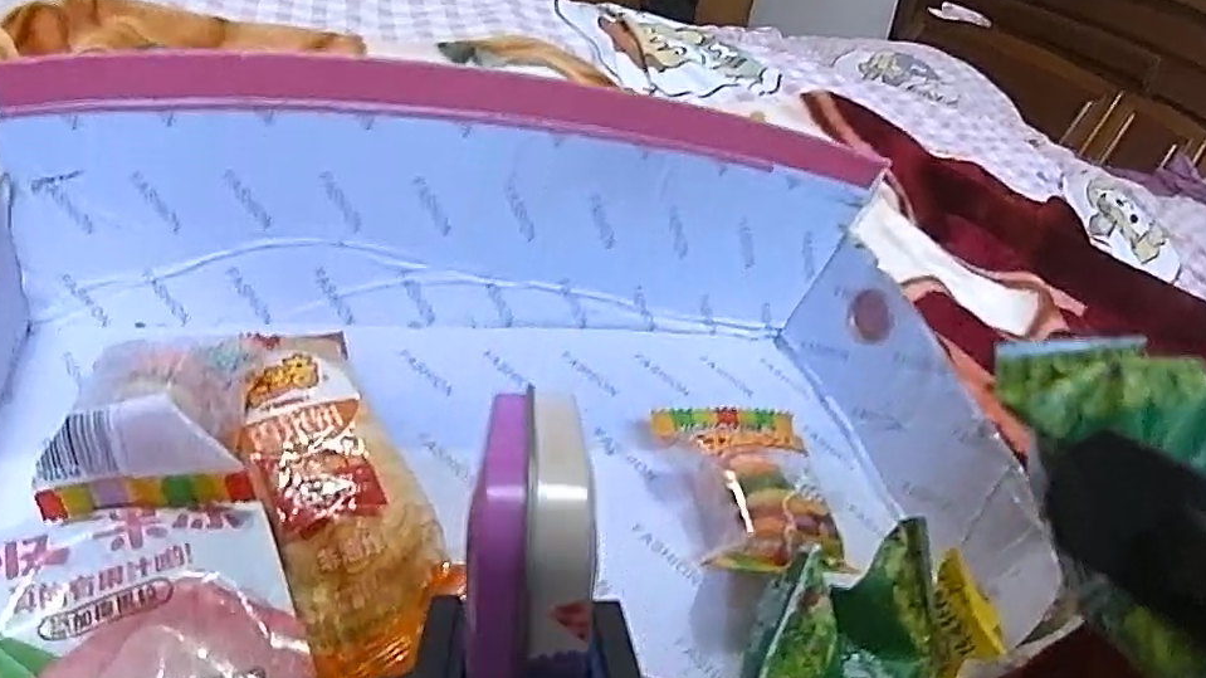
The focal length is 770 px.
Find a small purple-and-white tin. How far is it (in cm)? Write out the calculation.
Location: (533, 508)
Endpoints: (466, 574), (593, 580)
Span in pixels = √((593 - 466)² + (580 - 574)²) = 127 px
True span ≈ 1.5 cm
Distance from the camera = focal length · true span / span in pixels = 770 · 1.5 / 127 = 9.1 cm
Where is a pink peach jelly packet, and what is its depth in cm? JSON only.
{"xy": [121, 644], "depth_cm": 11.9}
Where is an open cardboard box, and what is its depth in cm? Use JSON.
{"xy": [420, 219], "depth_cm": 22.0}
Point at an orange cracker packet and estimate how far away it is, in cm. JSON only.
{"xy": [332, 508], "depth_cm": 16.5}
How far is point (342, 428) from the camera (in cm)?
18.0
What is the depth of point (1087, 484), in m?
0.082
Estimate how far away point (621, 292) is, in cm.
26.0
